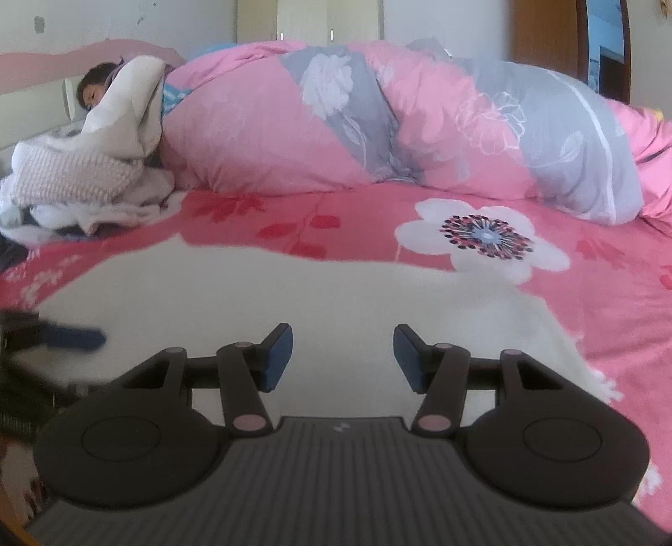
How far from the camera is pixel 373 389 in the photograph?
0.181 meters

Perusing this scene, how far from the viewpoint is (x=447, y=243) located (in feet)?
1.263

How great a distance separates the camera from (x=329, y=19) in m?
1.682

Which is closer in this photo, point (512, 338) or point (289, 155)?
point (512, 338)

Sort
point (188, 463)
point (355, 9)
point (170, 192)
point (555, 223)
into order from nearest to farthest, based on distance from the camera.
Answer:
point (188, 463), point (555, 223), point (170, 192), point (355, 9)

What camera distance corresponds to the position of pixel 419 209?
1.570 feet

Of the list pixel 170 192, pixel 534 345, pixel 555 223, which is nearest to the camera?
pixel 534 345

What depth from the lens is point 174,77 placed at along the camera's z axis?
0.492m

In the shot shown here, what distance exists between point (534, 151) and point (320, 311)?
410 millimetres

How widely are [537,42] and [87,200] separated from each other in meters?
2.648

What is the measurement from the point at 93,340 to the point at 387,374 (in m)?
0.226

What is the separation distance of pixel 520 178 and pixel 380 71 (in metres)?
0.290

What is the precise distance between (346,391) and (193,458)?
14.7cm

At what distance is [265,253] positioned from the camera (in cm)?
30.7

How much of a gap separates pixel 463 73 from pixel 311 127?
0.909 feet

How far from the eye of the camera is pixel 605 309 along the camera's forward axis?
24.8 cm

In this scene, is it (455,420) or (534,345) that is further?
(534,345)

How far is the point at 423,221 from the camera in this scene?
44.2 centimetres

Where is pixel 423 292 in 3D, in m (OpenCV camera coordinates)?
(0.066, 0.027, 0.250)

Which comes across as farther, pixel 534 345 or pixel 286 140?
pixel 286 140

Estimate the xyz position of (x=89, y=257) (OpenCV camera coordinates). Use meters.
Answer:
(-0.362, -0.003, 0.341)

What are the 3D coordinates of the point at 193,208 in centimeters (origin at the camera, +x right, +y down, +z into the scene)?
(-26.3, -9.0, 50.8)

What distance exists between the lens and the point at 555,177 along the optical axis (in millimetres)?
419
